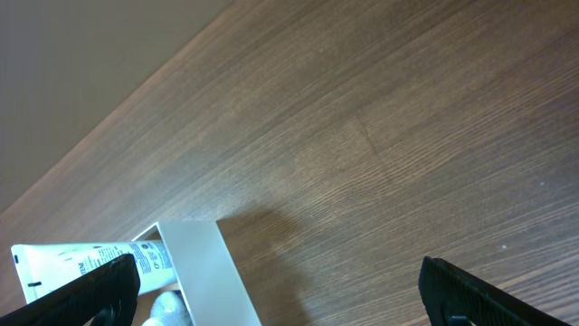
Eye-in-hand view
To reach the tube at pixel (51, 263), the hand has to go left.
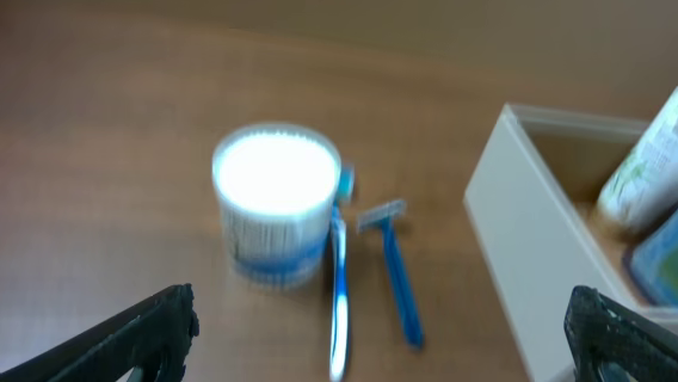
To reach the round cotton-swab jar at pixel (277, 165), the hand has to go left.
